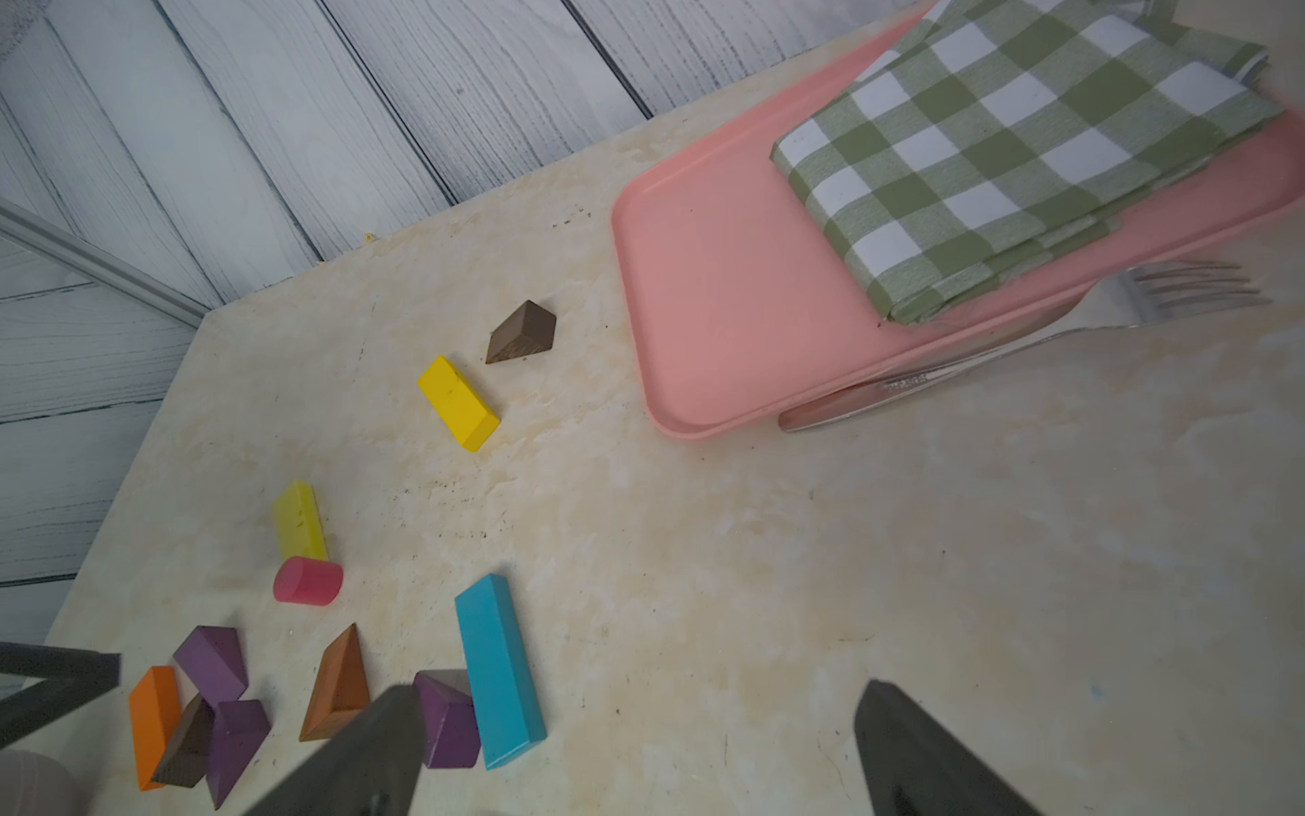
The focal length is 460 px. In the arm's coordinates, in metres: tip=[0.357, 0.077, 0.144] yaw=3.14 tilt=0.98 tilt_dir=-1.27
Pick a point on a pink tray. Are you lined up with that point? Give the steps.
Pink tray: at (712, 296)
Going straight down, the gripper lands at: (768, 684)
Offset right in the picture: about -0.010 m
Offset up in the picture: about 0.206 m
Picture right, in the arm's axes = (cos(yaw), sin(yaw)) = (cos(3.14), sin(3.14)) = (-1.000, 0.002)
Picture up, in the arm's axes = (-sin(yaw), cos(yaw)) = (-0.002, -1.000)
Move = offset right * picture right + offset up * picture up = -0.010 * (-1.000, 0.002) + 0.206 * (-0.002, -1.000) = (0.010, -0.206) m
Goal = tip + move = (0.357, 0.077) + (0.010, -0.206) = (0.367, -0.129) m
Distance to move = sqrt(0.010^2 + (-0.206)^2) = 0.206 m
Lined up (within 0.02 m)? 0.206 >= 0.02, so no
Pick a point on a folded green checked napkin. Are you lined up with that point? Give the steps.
Folded green checked napkin: at (1018, 156)
Going straight down, the gripper lands at: (768, 684)
Offset right in the picture: about 0.151 m
Offset up in the picture: about 0.217 m
Picture right, in the arm's axes = (cos(yaw), sin(yaw)) = (cos(3.14), sin(3.14)) = (-1.000, 0.002)
Picture up, in the arm's axes = (-sin(yaw), cos(yaw)) = (-0.002, -1.000)
Move = offset right * picture right + offset up * picture up = 0.151 * (-1.000, 0.002) + 0.217 * (-0.002, -1.000) = (-0.151, -0.217) m
Goal = tip + move = (0.357, 0.077) + (-0.151, -0.217) = (0.206, -0.140) m
Distance to move = sqrt((-0.151)^2 + (-0.217)^2) = 0.264 m
Lined up (within 0.02 m)? 0.264 >= 0.02, so no
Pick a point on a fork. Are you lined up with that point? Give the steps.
Fork: at (1059, 332)
Going straight down, the gripper lands at: (768, 684)
Offset right in the picture: about 0.143 m
Offset up in the picture: about 0.129 m
Picture right, in the arm's axes = (cos(yaw), sin(yaw)) = (cos(3.14), sin(3.14)) = (-1.000, 0.002)
Picture up, in the arm's axes = (-sin(yaw), cos(yaw)) = (-0.002, -1.000)
Move = offset right * picture right + offset up * picture up = 0.143 * (-1.000, 0.002) + 0.129 * (-0.002, -1.000) = (-0.143, -0.129) m
Goal = tip + move = (0.357, 0.077) + (-0.143, -0.129) = (0.214, -0.052) m
Distance to move = sqrt((-0.143)^2 + (-0.129)^2) = 0.193 m
Lined up (within 0.02 m)? 0.193 >= 0.02, so no
